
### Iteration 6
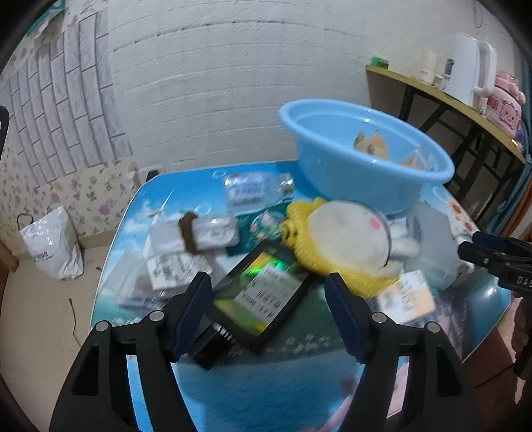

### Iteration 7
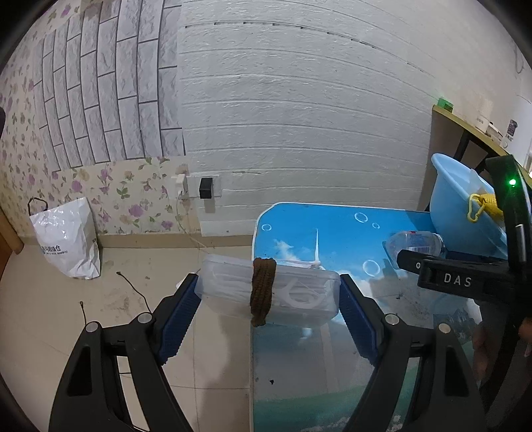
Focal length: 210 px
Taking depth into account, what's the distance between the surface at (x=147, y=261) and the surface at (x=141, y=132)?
55cm

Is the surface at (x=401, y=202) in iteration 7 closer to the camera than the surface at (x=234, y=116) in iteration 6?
nope

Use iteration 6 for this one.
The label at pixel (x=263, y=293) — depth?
15cm

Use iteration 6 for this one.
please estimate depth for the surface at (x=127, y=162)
60cm

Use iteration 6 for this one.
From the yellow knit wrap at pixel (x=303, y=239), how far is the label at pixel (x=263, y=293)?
5cm

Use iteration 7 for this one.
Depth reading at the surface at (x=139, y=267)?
75cm

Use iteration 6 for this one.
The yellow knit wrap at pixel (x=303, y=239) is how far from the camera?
15cm

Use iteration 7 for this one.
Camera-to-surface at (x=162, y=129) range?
50cm

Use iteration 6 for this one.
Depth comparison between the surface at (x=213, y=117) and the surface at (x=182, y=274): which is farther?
the surface at (x=213, y=117)

